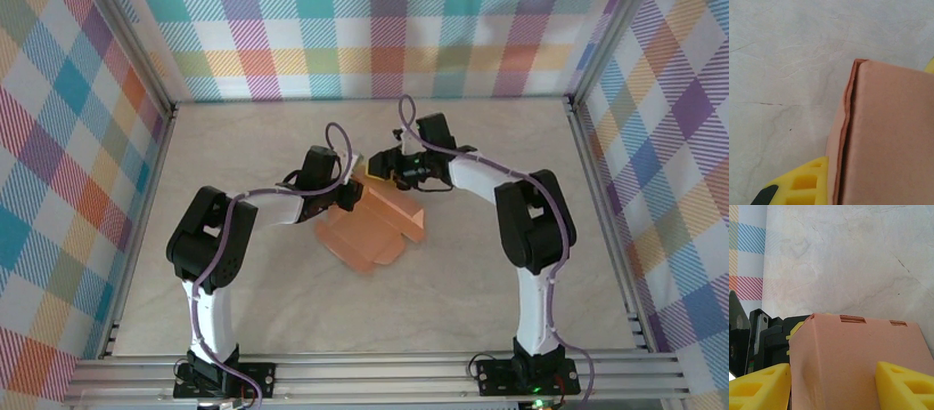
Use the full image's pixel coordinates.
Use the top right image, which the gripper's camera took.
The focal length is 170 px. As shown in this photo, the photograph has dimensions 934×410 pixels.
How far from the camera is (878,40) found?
19.0 centimetres

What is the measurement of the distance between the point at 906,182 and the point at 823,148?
9.0 cm

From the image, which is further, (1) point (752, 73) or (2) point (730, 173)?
(1) point (752, 73)

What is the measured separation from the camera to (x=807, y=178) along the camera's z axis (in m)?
0.070

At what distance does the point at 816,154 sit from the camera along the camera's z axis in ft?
0.426

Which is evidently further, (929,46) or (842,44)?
(929,46)

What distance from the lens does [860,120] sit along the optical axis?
2.05 inches

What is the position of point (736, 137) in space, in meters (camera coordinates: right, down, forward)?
(-0.070, 0.025, 0.122)

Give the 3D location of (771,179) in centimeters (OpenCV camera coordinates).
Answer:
(-4.2, 5.4, 11.7)

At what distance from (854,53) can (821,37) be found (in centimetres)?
3.8

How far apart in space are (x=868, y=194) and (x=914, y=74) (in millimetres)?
41

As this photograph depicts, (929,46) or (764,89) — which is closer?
(764,89)

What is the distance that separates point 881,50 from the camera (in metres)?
0.186

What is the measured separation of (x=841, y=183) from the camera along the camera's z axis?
5.4cm

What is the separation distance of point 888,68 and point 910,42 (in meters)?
0.174

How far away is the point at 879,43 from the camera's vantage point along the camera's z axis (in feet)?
0.619

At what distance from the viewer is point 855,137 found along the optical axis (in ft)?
0.168
